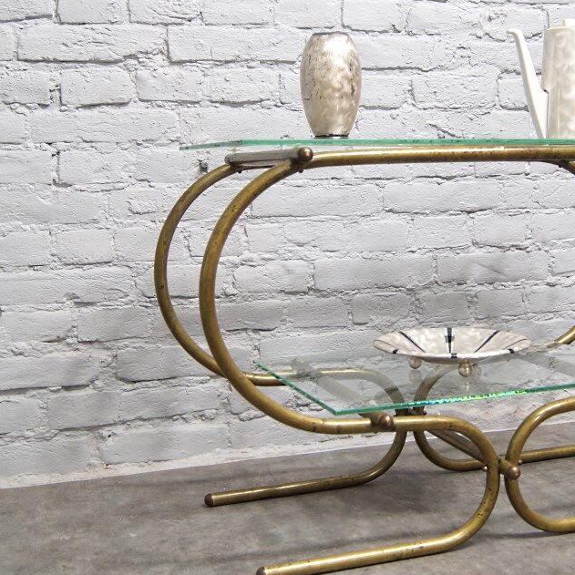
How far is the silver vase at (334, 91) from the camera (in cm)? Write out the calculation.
Edges: (330, 31), (330, 137)
Real size ~ 16.8 cm
Size in the image = 137 - 31 = 106 px
Focal length ~ 950 px
Distance = focal length * real size / size in the image = 950 * 16.8 / 106 = 150.6 cm
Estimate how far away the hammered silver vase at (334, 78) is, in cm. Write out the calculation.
Edges: (330, 31), (330, 137)
Real size ~ 16.8 cm
Size in the image = 137 - 31 = 106 px
Distance = focal length * real size / size in the image = 950 * 16.8 / 106 = 150.6 cm
